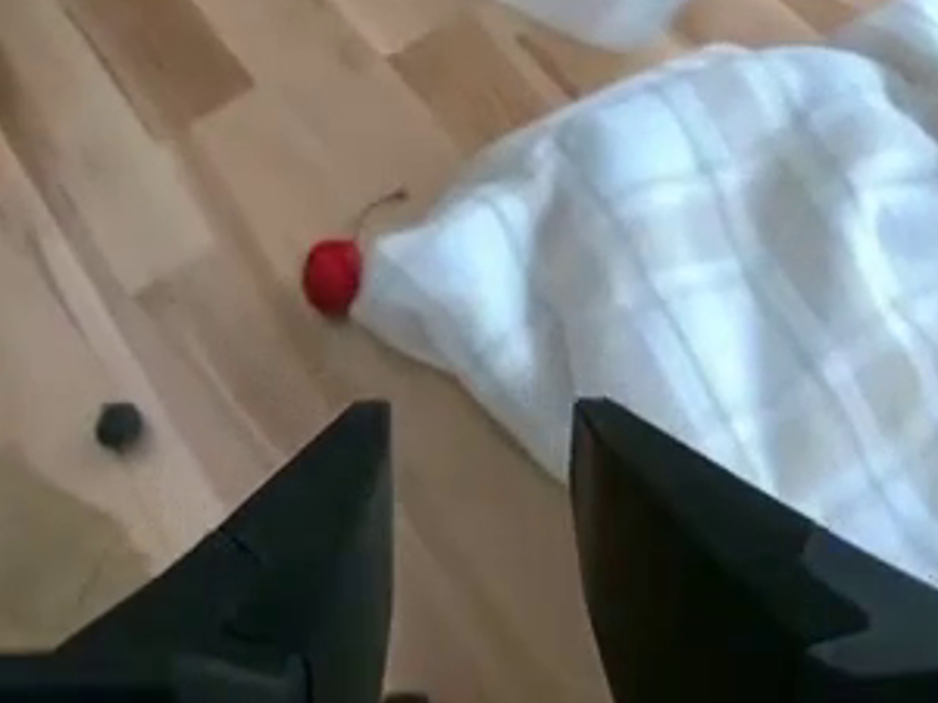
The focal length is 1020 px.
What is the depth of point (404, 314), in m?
0.295
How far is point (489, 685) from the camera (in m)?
0.283
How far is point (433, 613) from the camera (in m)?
0.292
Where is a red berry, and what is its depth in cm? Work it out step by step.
Pixel: (332, 270)
Endpoints: (332, 239), (332, 317)
Size in pixels = 317 - 239 = 78 px
Actual size ~ 2.5 cm
Distance from the camera = focal length * actual size / size in pixels = 1020 * 2.5 / 78 = 32.7 cm
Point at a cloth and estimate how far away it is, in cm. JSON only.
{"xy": [758, 251], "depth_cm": 30.1}
